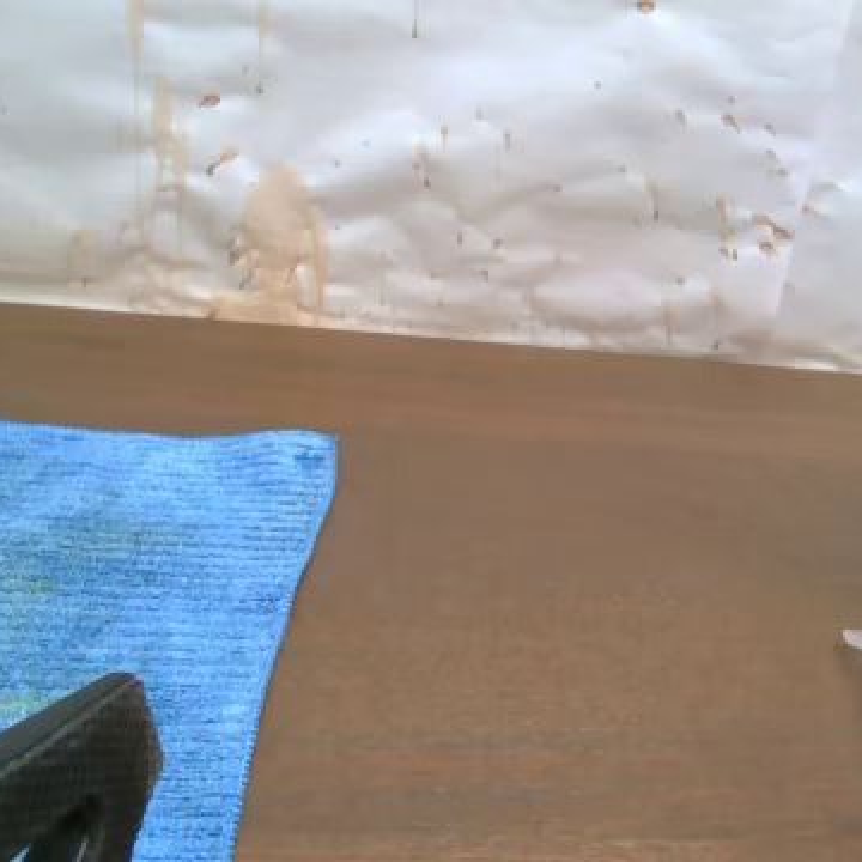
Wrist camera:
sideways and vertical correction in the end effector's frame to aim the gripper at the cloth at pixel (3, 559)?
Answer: left 23.9 cm, down 12.9 cm
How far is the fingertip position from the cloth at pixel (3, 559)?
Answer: ~33.5 cm
